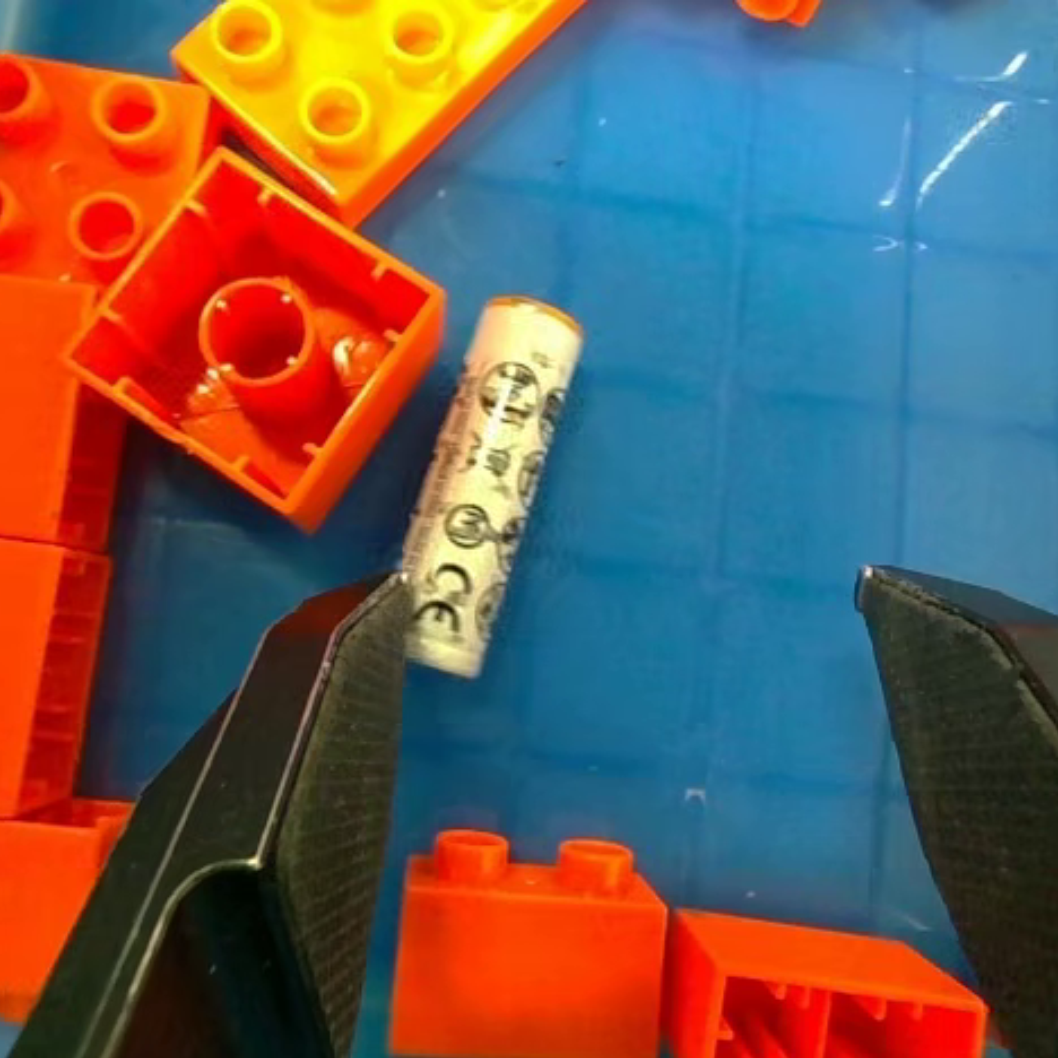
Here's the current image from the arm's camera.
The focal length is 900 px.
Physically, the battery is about 49 mm in length.
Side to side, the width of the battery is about 14 mm.
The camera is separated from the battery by 113 mm.
